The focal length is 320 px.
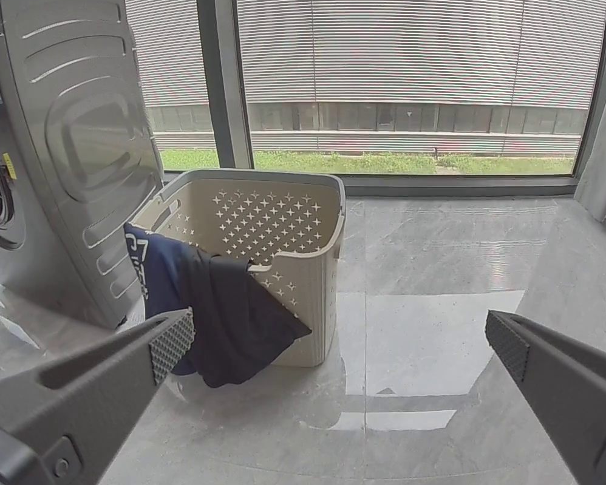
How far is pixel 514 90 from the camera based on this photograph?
0.917 m

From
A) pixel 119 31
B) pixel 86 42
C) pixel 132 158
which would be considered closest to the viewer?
pixel 86 42

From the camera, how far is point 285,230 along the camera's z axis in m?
0.756

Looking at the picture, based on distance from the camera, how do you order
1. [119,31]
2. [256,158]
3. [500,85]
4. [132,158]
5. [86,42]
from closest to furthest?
[86,42] < [119,31] < [132,158] < [500,85] < [256,158]

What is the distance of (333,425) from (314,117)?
38.15 inches

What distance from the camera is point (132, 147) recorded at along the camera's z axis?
0.742m

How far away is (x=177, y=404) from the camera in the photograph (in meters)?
0.645

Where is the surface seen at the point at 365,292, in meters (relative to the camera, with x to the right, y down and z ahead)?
(0.165, 0.136, 0.851)

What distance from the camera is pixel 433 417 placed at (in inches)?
22.82

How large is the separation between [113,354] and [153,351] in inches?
0.57

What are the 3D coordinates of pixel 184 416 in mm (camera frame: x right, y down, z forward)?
(-242, 367, 624)

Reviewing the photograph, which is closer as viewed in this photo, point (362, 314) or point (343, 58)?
point (362, 314)

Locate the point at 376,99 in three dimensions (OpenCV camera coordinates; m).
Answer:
(0.263, -0.506, 1.032)

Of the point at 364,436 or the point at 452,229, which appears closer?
the point at 364,436

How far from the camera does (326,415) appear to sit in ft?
2.019

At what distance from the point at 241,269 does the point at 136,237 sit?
190 mm

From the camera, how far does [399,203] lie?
1.156m

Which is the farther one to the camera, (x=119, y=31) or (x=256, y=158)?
(x=256, y=158)

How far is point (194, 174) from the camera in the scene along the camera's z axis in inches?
27.42

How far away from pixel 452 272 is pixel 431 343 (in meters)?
0.249

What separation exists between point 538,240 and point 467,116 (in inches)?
20.41

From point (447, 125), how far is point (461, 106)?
0.290 feet

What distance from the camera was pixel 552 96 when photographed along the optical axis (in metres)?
0.899
